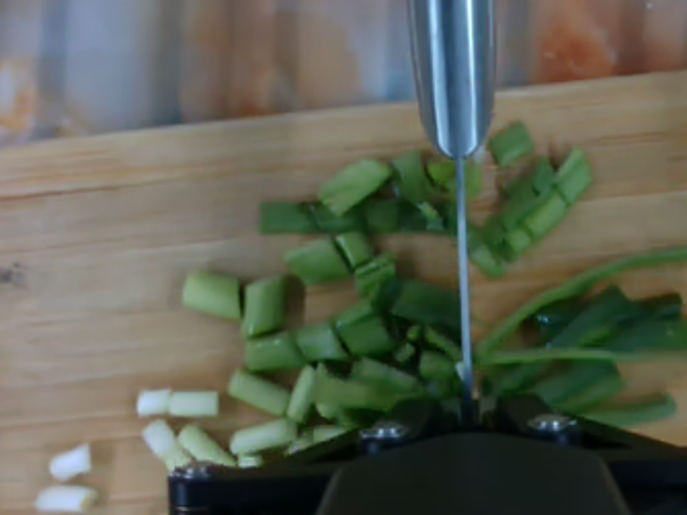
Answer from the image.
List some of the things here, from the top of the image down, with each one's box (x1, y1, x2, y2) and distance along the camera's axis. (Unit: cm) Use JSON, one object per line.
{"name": "chopped green onion piece", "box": [488, 121, 535, 166], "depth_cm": 30.0}
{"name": "chopped green onion piece", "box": [392, 150, 433, 203], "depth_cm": 29.8}
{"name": "chopped green onion piece", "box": [318, 160, 392, 215], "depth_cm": 29.5}
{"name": "chopped green onion piece", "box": [523, 193, 568, 242], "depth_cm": 29.7}
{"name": "chopped green onion piece", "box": [260, 201, 320, 234], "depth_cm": 30.0}
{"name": "chopped green onion piece", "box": [285, 240, 351, 287], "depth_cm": 29.6}
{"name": "chopped green onion piece", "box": [180, 271, 242, 320], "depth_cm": 29.8}
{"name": "chopped green onion piece", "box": [242, 277, 287, 336], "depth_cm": 29.5}
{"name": "chopped green onion piece", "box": [390, 279, 459, 330], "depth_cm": 29.4}
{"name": "chopped green onion piece", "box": [336, 314, 396, 357], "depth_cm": 29.2}
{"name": "chopped green onion piece", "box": [293, 322, 347, 361], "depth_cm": 29.3}
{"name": "chopped green onion piece", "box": [244, 332, 308, 371], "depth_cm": 29.4}
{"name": "chopped green onion piece", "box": [285, 365, 322, 425], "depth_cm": 29.1}
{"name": "chopped green onion piece", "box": [228, 369, 289, 417], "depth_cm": 29.4}
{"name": "chopped green onion piece", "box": [582, 392, 677, 429], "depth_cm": 29.4}
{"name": "chopped green onion piece", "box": [230, 419, 297, 455], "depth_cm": 29.2}
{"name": "chopped green onion piece", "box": [178, 425, 236, 466], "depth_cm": 29.3}

